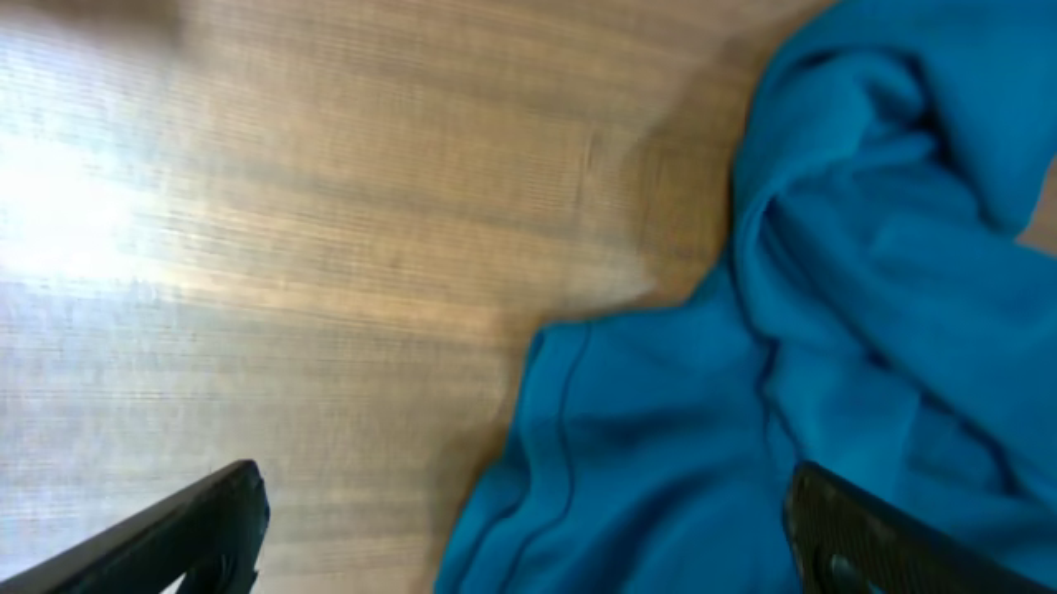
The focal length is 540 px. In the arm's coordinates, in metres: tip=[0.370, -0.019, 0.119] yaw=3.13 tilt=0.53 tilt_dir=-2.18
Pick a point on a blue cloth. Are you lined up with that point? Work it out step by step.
Blue cloth: pixel (853, 353)
Where the gripper would land: (425, 371)
Gap right in the image ≈ 0.201 m
Gap up in the image ≈ 0.004 m
Image right, in the arm's axes = (cos(yaw), sin(yaw)) = (cos(3.13), sin(3.13)) = (-1.000, 0.012)
Image up, in the arm's axes = (-sin(yaw), cos(yaw)) = (-0.012, -1.000)
Move = gap right × image right + gap up × image up = 0.201 × (-1.000, 0.012) + 0.004 × (-0.012, -1.000) = (-0.201, -0.002) m
New position = tip + move = (0.370, -0.019) + (-0.201, -0.002) = (0.169, -0.021) m
Distance to move = √((-0.201)² + (-0.002)²) = 0.201 m
Lined up (within 0.02 m)? 0.201 ≥ 0.02, so no
